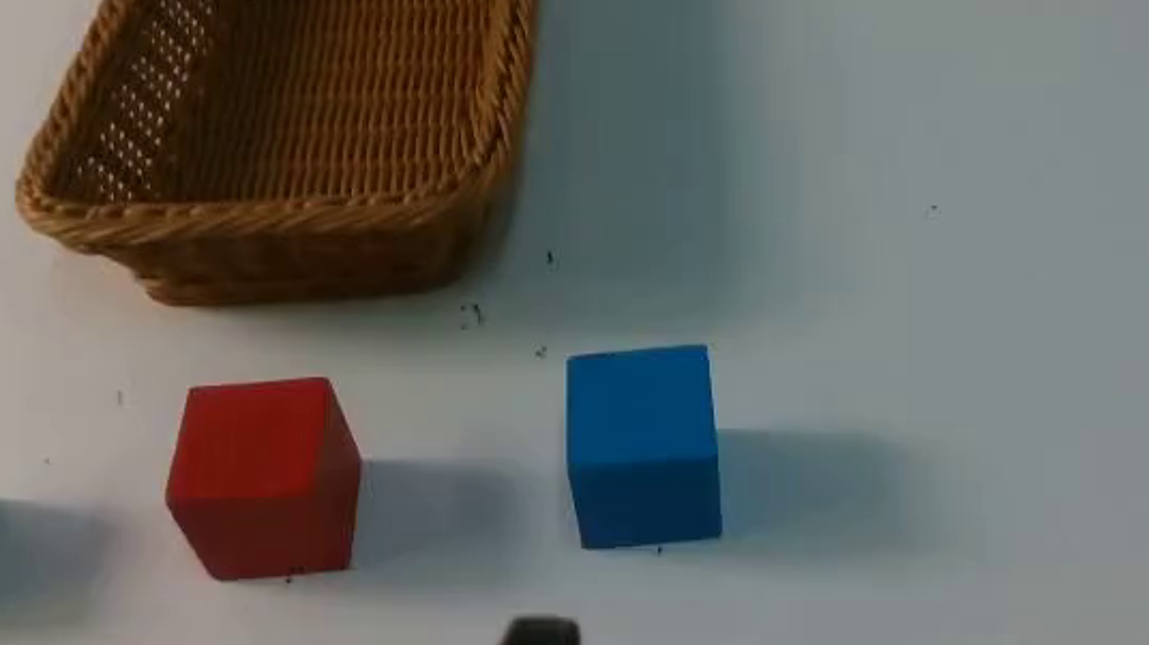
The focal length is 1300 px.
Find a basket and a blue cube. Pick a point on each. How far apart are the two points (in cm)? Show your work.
Basket: at (286, 121), depth ≈ 63.3 cm
Blue cube: at (639, 406), depth ≈ 44.1 cm
Difference across the image ≈ 21.4 cm
Depth difference = 63.3 − 44.1 = 19.2 cm
Distance = √(difference across the image² + depth difference²) = √(21.4² + 19.2²) = 28.8 cm
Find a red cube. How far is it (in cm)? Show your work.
Position in the image: (262, 485)
Edges: (257, 384), (270, 575)
Span in the image = √((270 − 257)² + (575 − 384)²) = 191 px
Real span ≈ 6.8 cm
Depth = focal length × real span ÷ span in the image = 1300 × 6.8 ÷ 191 = 46.3 cm
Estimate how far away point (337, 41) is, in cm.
67.1
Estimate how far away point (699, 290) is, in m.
0.544
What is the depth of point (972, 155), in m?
0.583
